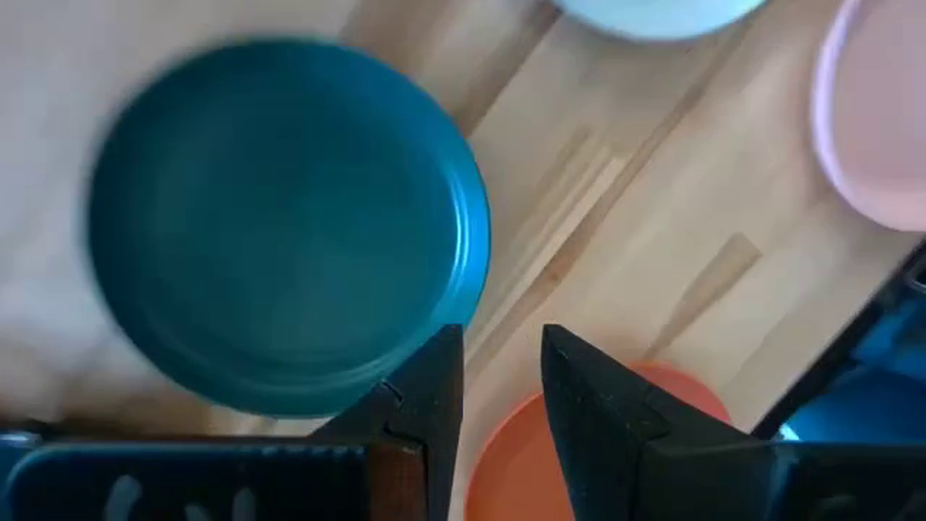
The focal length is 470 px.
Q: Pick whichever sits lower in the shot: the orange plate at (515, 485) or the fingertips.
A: The orange plate at (515, 485)
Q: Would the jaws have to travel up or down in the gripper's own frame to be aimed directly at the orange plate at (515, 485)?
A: Down
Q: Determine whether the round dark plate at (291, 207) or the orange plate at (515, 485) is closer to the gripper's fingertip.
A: The round dark plate
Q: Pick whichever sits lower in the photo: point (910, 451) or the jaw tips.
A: Point (910, 451)
